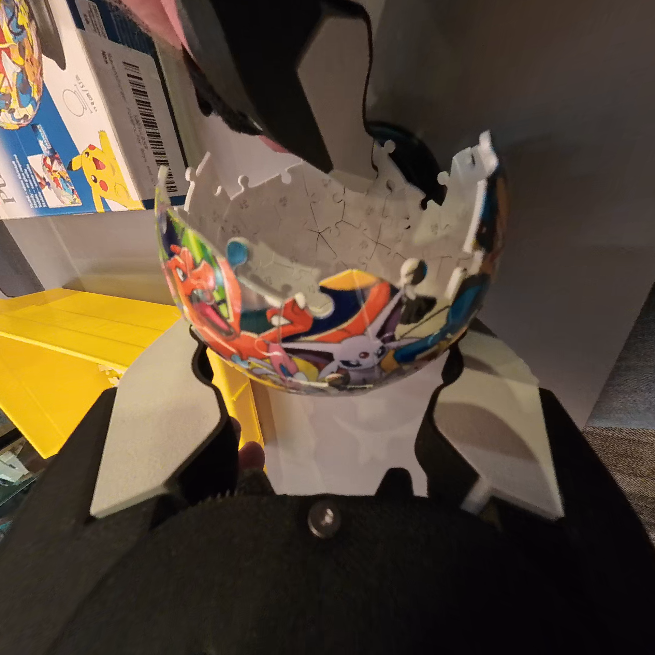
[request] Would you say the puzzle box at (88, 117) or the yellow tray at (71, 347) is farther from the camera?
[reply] The yellow tray
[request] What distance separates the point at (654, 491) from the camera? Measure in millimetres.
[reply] ~952 mm
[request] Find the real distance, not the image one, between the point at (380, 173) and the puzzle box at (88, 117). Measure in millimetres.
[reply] ~168 mm
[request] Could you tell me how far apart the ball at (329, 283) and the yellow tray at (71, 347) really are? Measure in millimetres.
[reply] ~228 mm
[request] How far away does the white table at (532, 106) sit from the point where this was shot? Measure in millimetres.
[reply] ~127 mm
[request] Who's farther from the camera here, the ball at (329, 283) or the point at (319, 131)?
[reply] The point at (319, 131)
